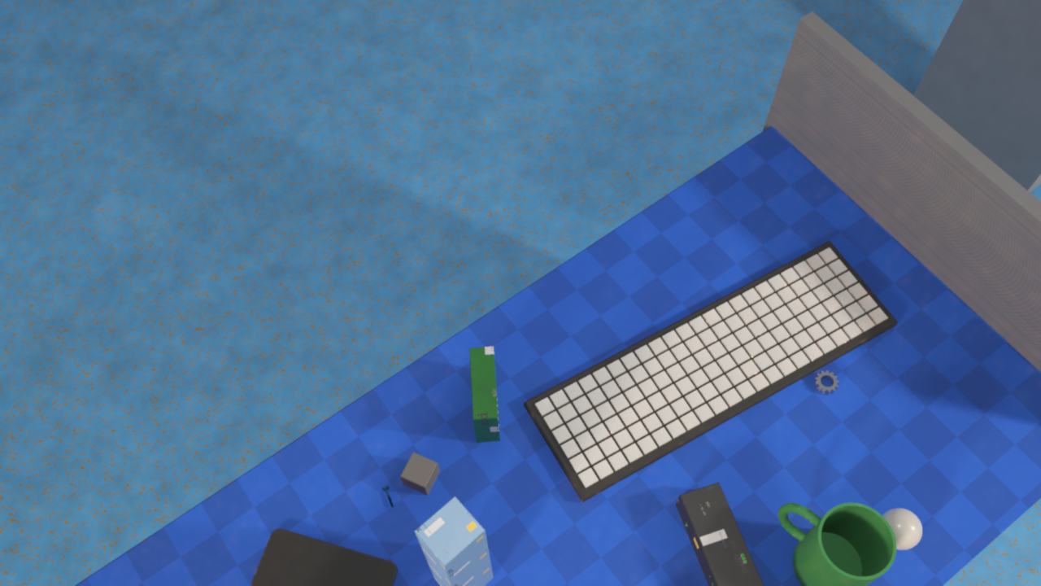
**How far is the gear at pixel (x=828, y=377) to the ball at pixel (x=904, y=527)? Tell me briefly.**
roughly 19.2 cm

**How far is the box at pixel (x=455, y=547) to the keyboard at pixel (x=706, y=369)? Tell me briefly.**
roughly 40.4 cm

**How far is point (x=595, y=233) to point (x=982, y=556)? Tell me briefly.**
roughly 90.5 cm

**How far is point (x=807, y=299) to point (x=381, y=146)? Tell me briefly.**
roughly 116.4 cm

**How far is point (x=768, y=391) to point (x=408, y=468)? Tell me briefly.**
roughly 41.4 cm

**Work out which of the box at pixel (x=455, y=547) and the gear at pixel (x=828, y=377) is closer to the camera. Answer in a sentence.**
The box is closest.

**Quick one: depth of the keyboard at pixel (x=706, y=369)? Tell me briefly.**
About 111.9 cm from the camera.

